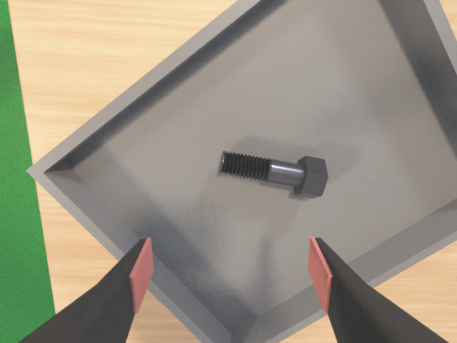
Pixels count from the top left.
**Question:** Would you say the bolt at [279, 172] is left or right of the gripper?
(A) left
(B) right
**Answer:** B

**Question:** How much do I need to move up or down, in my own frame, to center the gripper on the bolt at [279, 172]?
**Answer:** 1.6 centimeters up.

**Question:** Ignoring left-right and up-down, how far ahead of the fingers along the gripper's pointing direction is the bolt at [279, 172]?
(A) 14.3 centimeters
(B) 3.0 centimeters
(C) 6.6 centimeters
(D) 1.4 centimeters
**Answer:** C

